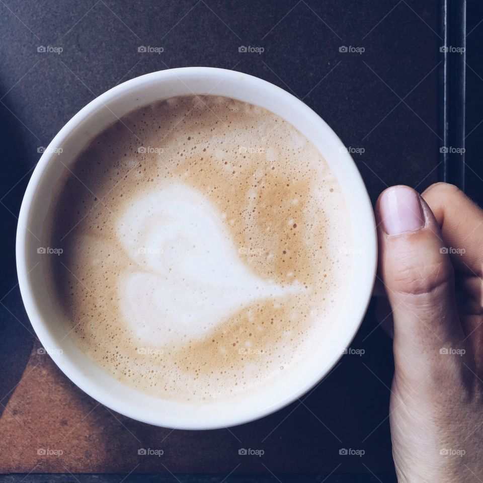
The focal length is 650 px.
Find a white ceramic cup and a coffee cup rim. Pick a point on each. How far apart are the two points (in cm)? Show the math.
White ceramic cup: pixel (79, 142), depth: about 19.4 cm
Coffee cup rim: pixel (31, 208), depth: about 18.8 cm
Offset in the image plane: about 2.3 cm
Depth offset = 19.4 - 18.8 = 0.6 cm
Distance = sqrt(offset in the image plane^2 + depth offset^2) = sqrt(2.3^2 + 0.6^2) = 2.4 cm
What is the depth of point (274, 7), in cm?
22.5
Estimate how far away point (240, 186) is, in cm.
19.6
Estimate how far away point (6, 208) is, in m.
0.223
